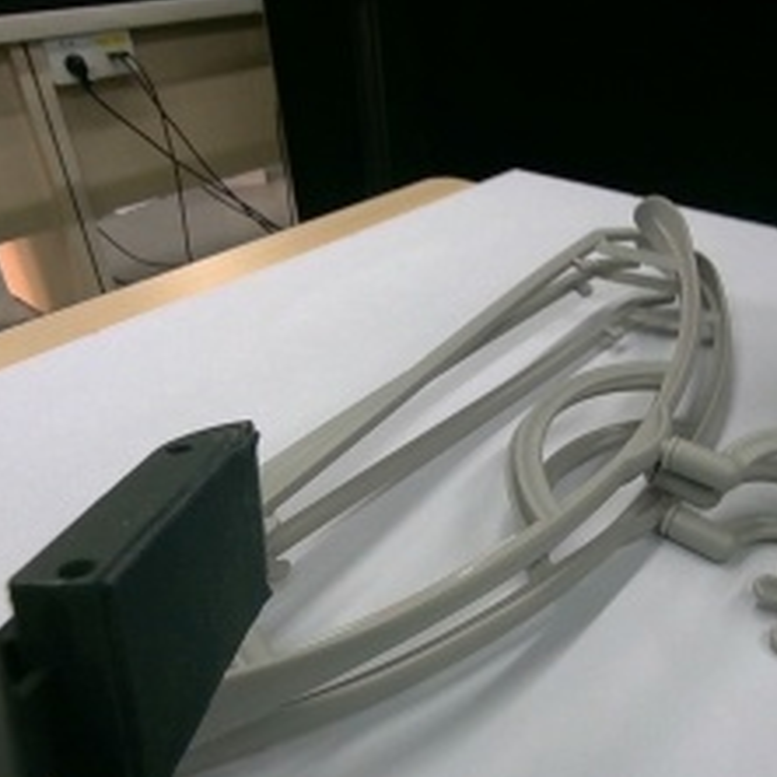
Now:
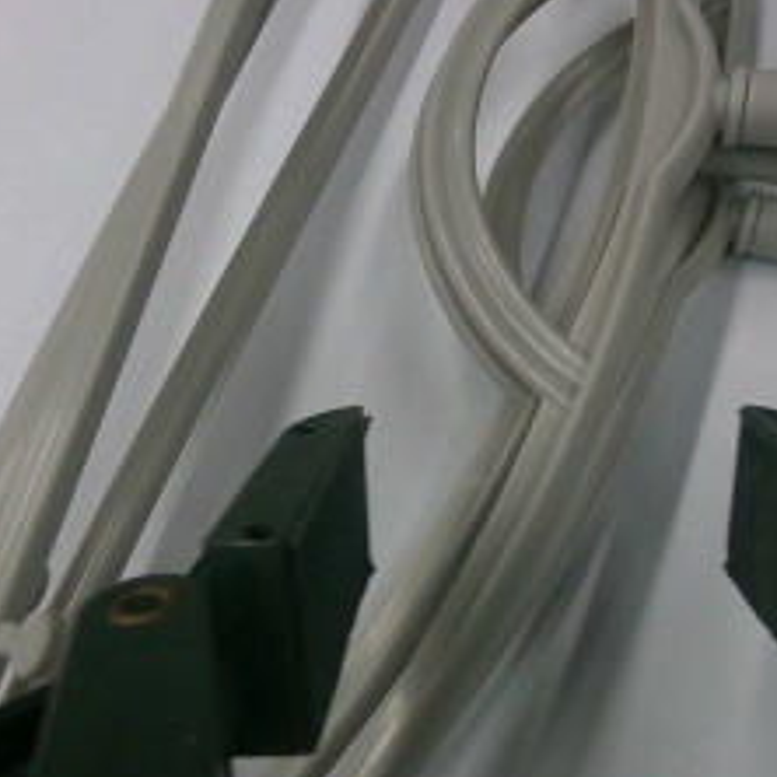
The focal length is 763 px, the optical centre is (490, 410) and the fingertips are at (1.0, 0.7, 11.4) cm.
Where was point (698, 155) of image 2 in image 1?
[647, 462]
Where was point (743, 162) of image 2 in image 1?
[671, 483]
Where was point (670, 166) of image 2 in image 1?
[632, 460]
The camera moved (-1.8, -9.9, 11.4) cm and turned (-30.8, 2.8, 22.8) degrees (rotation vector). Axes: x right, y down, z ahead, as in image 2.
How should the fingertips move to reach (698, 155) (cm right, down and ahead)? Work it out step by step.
In image 1: (647, 462)
Lens distortion: small
With the camera's turn undone = (647, 462) rotated by (30.8, -2.8, -22.8) degrees = (547, -34)
Parallax in y = -34 - 155 = -189 px
Pixels from centre = -34 - 410 = -444 px
Depth = (focal length * move down - pixels from centre * move ahead) / parallax = (763 * (-9.9) - (-444) * 11.4) / (-189) = (-7553.7 - (-5061.6)) / (-189) = -2492.1 / (-189) = 13.2 cm
Right of the camera = (x - centre x) * depth / focal length = (698 - 490) * 13.2 / 763 = 3.6 cm
Down from the camera = (y - centre y) * depth / focal length = (155 - 410) * 13.2 / 763 = -4.4 cm
Offset = (right, down, depth) - fingertips = (3.6, -4.4, 13.2) - (1.0, 0.7, 11.4) = (2.6, -5.1, 1.8) cm
Between the fingers? no
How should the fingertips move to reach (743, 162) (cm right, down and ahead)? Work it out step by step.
In image 1: (671, 483)
Lens distortion: small
With the camera's turn undone = (671, 483) rotated by (30.8, -2.8, -22.8) degrees = (579, -20)
Parallax in y = -20 - 162 = -182 px
Pixels from centre = -20 - 410 = -430 px
Depth = (focal length * move down - pixels from centre * move ahead) / parallax = (763 * (-9.9) - (-430) * 11.4) / (-182) = (-7553.7 - (-4902)) / (-182) = -2651.7 / (-182) = 14.6 cm
Right of the camera = (x - centre x) * depth / focal length = (743 - 490) * 14.6 / 763 = 4.8 cm
Down from the camera = (y - centre y) * depth / focal length = (162 - 410) * 14.6 / 763 = -4.7 cm
Offset = (right, down, depth) - fingertips = (4.8, -4.7, 14.6) - (1.0, 0.7, 11.4) = (3.8, -5.4, 3.2) cm
Between the fingers? no
